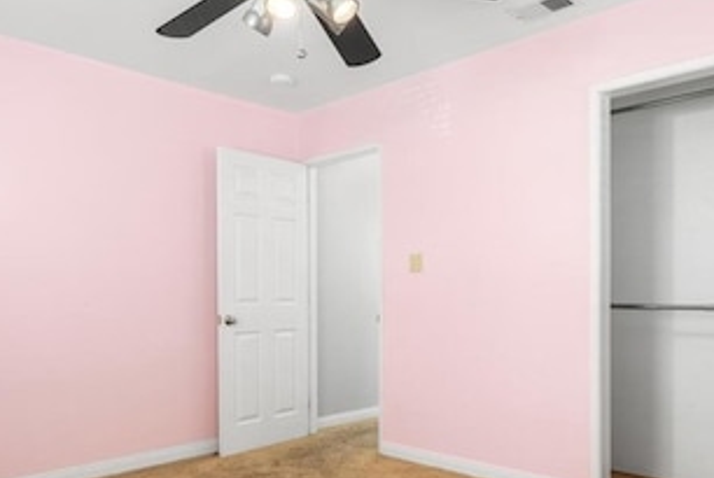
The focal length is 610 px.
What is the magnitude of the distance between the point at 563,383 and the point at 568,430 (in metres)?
0.25

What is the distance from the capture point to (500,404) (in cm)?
344

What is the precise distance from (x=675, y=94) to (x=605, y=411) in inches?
70.9

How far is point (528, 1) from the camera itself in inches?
121

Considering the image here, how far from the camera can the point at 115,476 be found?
12.0 ft

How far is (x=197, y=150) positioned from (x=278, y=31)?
126cm

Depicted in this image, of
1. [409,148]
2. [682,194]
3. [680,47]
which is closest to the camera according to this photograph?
[680,47]

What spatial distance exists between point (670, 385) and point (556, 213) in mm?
1232

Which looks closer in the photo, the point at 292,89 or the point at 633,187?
the point at 633,187

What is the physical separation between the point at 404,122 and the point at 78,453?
2.89 metres

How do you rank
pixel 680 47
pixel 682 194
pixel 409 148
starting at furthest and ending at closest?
pixel 409 148, pixel 682 194, pixel 680 47

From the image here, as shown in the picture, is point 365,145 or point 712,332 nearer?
point 712,332

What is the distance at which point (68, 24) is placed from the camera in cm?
337

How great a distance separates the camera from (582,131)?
10.5 ft

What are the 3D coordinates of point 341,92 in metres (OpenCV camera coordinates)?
(-0.09, -1.01, 4.40)

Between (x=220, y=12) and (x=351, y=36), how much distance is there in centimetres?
48

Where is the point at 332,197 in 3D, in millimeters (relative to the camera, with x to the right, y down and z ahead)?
(-189, -326, 5177)

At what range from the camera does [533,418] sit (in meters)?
3.28

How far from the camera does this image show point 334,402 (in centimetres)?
502

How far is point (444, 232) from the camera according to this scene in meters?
3.84

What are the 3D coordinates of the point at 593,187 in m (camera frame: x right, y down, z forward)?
(1.23, -0.25, 3.12)

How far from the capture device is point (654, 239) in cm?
352
